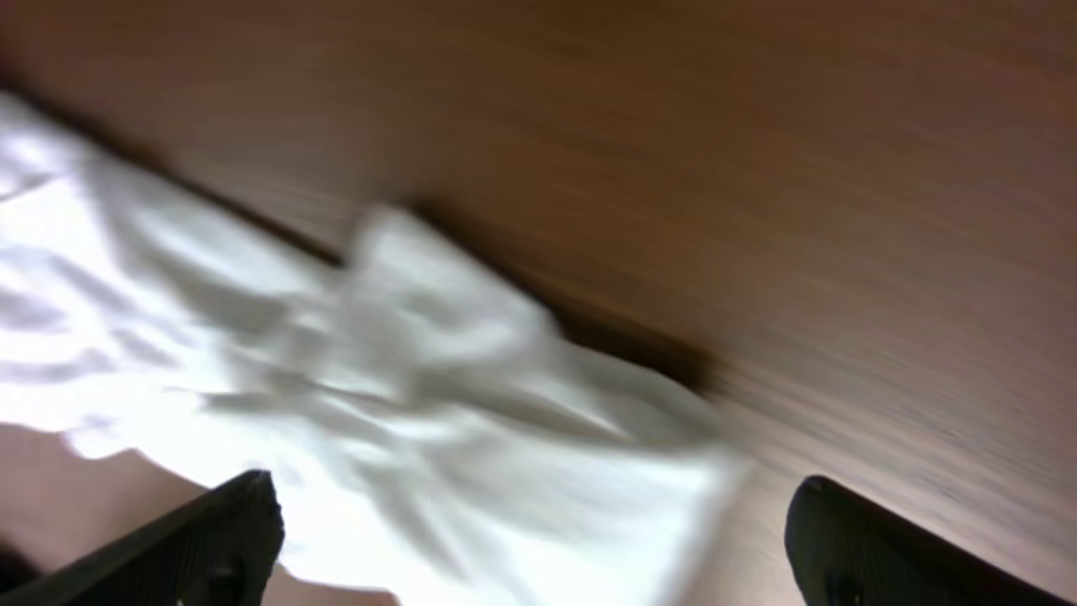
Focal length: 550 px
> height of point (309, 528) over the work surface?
1.6 centimetres
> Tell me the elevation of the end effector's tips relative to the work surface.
12.2 centimetres
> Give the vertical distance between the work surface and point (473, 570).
2.7 centimetres
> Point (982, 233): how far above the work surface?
0.0 centimetres
